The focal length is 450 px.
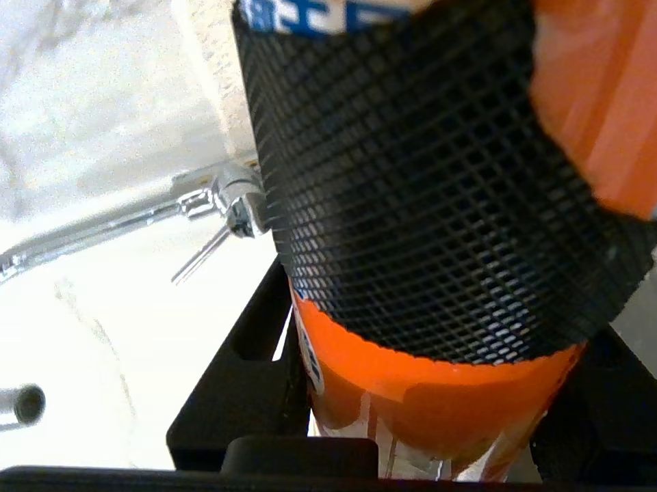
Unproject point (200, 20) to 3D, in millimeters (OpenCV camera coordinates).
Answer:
(-116, -209, 423)

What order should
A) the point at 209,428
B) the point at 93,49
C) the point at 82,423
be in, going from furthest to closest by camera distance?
the point at 82,423
the point at 93,49
the point at 209,428

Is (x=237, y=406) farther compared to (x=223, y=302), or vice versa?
(x=223, y=302)

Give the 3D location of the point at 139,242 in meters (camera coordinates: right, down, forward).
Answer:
(-0.202, -0.003, 0.498)

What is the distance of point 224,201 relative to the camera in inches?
15.97

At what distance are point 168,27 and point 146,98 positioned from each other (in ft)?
0.22

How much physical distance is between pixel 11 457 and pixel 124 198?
1.308ft

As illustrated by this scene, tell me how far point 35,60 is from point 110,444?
48.3 cm

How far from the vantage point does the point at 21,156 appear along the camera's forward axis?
0.43m

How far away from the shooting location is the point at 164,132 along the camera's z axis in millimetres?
449

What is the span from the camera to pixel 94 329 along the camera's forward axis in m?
0.53

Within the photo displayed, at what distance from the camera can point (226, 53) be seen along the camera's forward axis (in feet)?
1.44

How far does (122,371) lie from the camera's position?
568 millimetres

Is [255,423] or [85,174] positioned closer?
[255,423]

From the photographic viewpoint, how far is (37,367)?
0.55 metres

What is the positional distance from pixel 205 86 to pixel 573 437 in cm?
44.5

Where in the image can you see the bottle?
(454, 396)

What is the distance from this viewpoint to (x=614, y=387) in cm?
7.8
